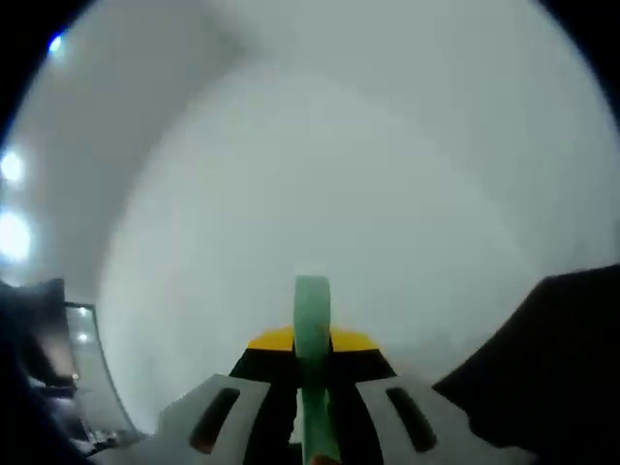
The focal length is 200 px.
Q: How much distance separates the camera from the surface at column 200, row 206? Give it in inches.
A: 22.8
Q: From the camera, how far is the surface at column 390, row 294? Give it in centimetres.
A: 34.3
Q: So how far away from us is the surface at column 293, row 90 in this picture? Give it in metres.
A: 0.543
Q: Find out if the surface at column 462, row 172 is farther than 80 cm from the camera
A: no
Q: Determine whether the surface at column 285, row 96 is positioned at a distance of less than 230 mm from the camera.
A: no
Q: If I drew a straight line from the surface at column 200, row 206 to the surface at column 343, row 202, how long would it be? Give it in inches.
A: 17.8
